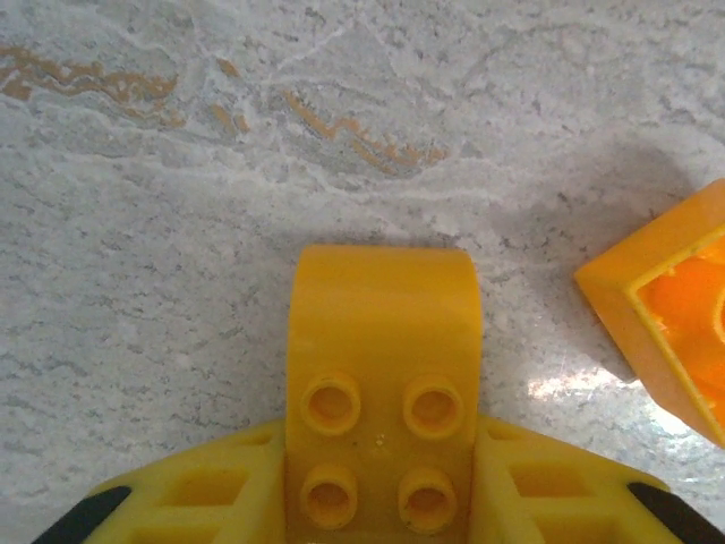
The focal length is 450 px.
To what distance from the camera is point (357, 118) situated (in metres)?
0.086

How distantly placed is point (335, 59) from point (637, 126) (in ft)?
0.195

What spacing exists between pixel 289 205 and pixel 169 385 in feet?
0.152

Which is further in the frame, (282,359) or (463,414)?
(282,359)

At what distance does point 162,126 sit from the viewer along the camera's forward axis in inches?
3.45

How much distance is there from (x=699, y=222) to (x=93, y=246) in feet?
0.366

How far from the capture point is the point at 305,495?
0.071 m

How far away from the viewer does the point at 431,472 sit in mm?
73

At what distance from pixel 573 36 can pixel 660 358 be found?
0.060 metres

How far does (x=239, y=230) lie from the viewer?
90 mm

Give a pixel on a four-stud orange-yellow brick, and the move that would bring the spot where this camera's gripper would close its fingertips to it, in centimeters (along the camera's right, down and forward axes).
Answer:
(383, 340), offset (0.1, -2.4, -2.2)

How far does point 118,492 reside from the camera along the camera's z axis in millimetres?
62

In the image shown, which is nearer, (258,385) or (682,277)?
(682,277)

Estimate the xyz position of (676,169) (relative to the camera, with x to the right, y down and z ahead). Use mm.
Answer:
(60, -20, 85)

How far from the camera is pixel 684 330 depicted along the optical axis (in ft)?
0.237

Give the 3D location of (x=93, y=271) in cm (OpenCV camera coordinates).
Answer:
(-5.7, 0.0, 9.2)

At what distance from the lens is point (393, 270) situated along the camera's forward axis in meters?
0.076
